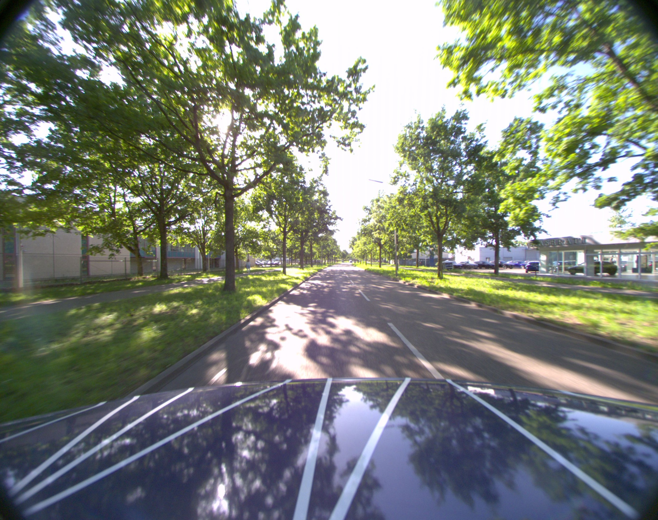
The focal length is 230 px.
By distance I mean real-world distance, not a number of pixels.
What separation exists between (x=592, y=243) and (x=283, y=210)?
103 feet

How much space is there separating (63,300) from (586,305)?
60.2 ft

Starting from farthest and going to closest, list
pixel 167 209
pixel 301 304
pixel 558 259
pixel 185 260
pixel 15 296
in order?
pixel 185 260
pixel 558 259
pixel 167 209
pixel 15 296
pixel 301 304

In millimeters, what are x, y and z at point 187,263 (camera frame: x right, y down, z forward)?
(-32950, 279, 53408)

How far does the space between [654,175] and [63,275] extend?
41.1 metres

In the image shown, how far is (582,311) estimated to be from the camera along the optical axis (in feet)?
22.1

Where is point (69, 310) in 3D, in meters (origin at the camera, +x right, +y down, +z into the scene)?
(-8.44, 1.54, 7.48)

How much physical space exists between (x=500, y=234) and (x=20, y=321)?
27.8 metres

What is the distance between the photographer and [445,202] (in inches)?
524

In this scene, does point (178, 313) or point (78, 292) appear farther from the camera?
point (78, 292)

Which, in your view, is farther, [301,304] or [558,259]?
[558,259]

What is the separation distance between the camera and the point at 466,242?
1762 centimetres

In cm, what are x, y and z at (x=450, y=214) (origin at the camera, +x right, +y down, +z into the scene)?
(740, -292, 1419)

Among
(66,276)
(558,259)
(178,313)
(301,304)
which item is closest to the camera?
(178,313)

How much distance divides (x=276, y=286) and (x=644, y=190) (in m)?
14.6

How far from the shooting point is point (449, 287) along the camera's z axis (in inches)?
478

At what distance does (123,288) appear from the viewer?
12450 mm

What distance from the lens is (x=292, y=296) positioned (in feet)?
36.7

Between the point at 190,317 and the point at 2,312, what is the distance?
590cm

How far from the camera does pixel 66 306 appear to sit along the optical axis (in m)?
8.12

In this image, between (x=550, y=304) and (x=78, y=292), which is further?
(x=78, y=292)

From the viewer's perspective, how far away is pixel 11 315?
6.74 meters

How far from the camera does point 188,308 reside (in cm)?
803
